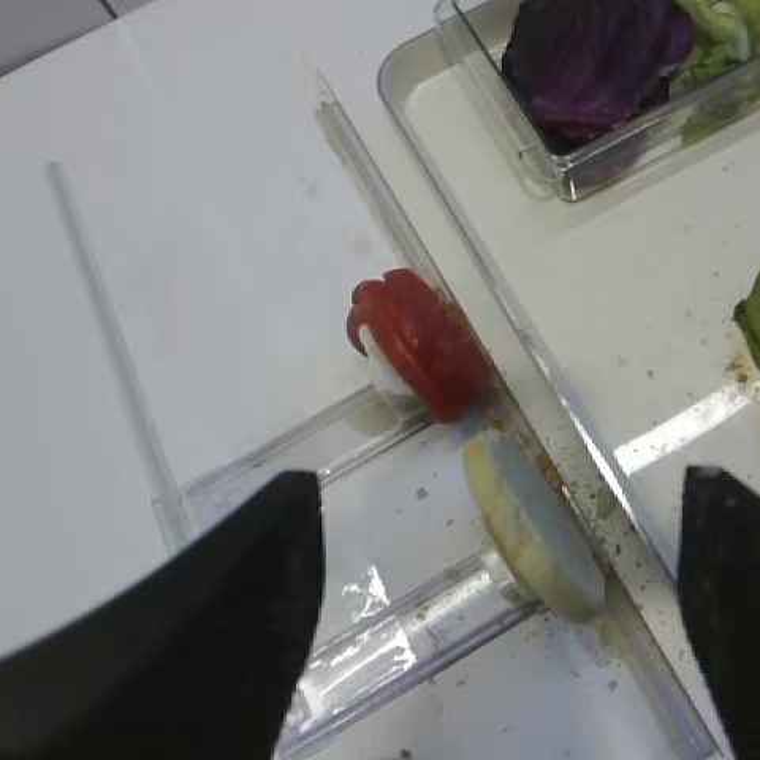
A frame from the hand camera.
Which side of the dark purple cabbage leaf do I put my fingers on to slide it farther from the gripper, right or left, in the camera view? left
In the camera image, which side of the dark purple cabbage leaf, left or right, is the one nearer the gripper? left
